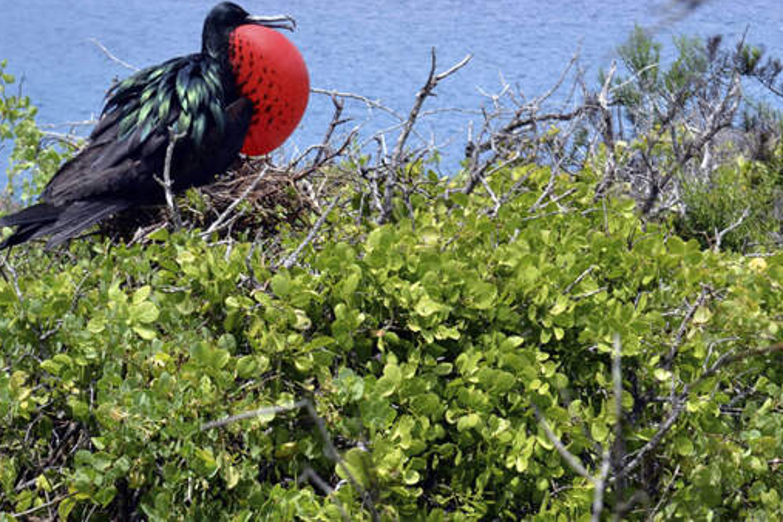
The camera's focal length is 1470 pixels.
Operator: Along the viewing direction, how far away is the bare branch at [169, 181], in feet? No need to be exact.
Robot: 9
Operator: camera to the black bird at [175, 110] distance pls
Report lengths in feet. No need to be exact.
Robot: 10
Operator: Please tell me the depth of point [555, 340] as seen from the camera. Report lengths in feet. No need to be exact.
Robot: 8
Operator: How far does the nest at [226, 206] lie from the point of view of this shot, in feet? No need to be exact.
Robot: 10
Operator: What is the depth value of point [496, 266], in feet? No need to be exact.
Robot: 8
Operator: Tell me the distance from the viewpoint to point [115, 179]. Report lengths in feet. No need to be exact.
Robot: 9
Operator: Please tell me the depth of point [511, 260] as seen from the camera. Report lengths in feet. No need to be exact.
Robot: 8
